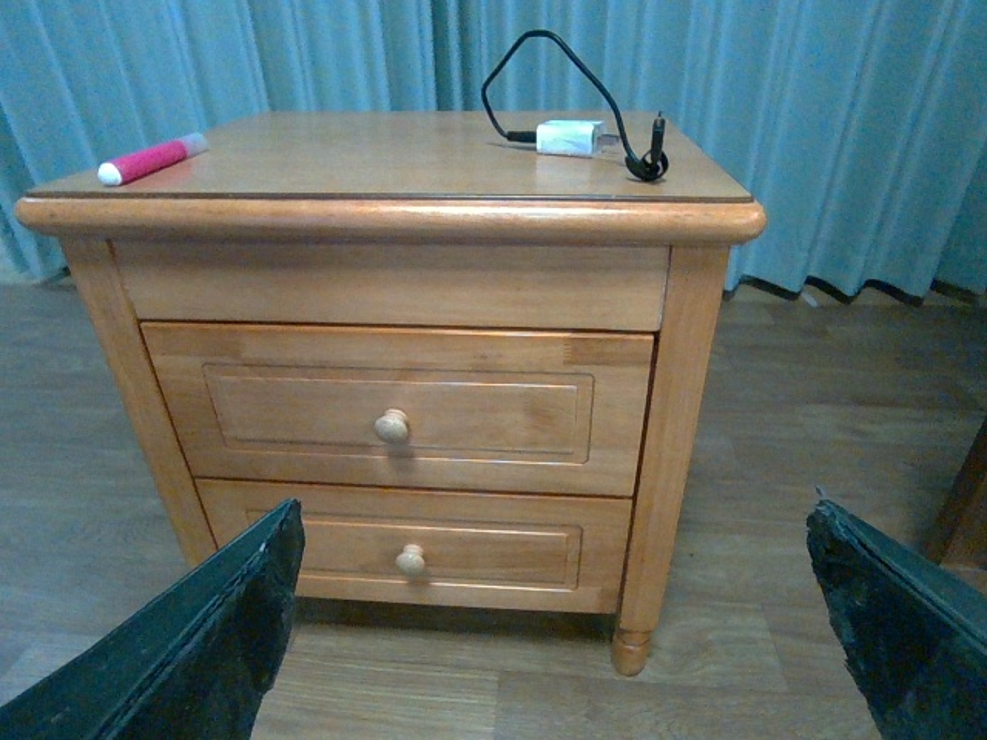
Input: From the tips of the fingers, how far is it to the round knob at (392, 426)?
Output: approx. 35.9 cm
